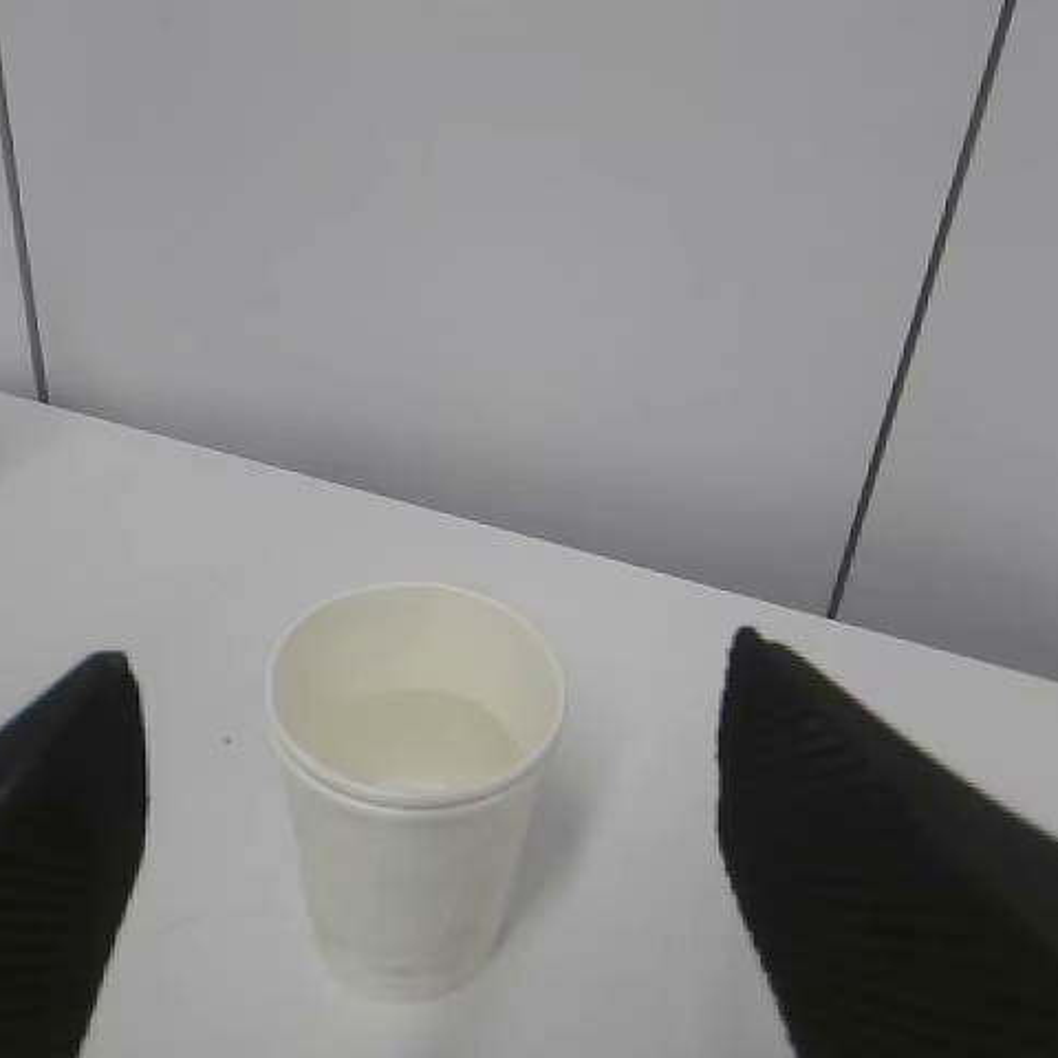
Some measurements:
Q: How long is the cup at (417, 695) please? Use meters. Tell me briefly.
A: In the real world, the longest dimension of the cup at (417, 695) is about 0.104 meters.
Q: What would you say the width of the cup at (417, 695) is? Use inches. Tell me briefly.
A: To grasp the cup at (417, 695), the gripper must open about 2.3 inches.
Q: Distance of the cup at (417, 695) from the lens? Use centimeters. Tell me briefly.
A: In this image, the depth of the cup at (417, 695) is roughly 28.7 centimeters.
